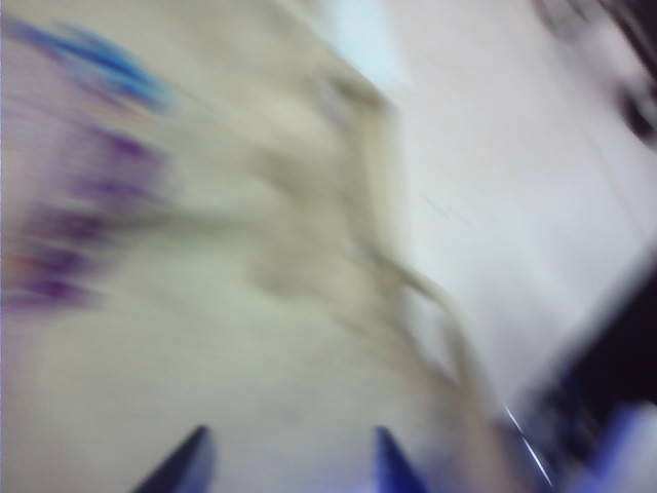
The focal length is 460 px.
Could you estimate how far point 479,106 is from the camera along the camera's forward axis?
1.241ft

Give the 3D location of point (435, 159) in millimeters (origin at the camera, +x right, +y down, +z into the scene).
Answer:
(70, -63, 334)

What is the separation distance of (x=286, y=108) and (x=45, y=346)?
17.3 centimetres

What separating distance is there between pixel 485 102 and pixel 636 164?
0.229 m

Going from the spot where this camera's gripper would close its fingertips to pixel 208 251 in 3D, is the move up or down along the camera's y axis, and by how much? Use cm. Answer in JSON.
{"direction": "up", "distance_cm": 3.6}

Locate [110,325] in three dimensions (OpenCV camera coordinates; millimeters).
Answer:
(-90, 31, 185)

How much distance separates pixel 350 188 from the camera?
0.936 feet

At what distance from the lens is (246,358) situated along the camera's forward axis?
0.689ft

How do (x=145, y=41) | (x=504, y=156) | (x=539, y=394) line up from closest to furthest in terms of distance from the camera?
(x=145, y=41)
(x=539, y=394)
(x=504, y=156)

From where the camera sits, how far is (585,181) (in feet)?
1.417

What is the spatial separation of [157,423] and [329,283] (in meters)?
0.109

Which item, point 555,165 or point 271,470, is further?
point 555,165

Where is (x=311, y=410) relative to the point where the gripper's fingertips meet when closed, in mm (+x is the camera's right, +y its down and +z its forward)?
(-3, 41, 132)

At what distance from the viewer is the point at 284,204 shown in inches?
10.02

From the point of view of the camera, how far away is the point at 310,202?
0.266 metres

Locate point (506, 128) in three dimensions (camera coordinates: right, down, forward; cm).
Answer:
(14.1, -9.9, 38.9)

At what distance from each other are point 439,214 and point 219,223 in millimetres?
160

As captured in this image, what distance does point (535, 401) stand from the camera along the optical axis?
1.049 ft

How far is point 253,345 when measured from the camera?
0.213 m

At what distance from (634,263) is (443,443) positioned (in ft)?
0.958

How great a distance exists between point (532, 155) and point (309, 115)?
0.216m

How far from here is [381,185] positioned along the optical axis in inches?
11.80

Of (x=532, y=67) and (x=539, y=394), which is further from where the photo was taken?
(x=532, y=67)

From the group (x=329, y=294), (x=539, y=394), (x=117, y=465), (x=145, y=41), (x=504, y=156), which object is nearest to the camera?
(x=117, y=465)

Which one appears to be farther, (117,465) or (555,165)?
(555,165)

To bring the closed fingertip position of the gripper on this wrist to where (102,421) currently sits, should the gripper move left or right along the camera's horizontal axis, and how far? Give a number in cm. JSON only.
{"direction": "left", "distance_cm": 7.9}

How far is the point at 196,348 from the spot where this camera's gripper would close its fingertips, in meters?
0.116
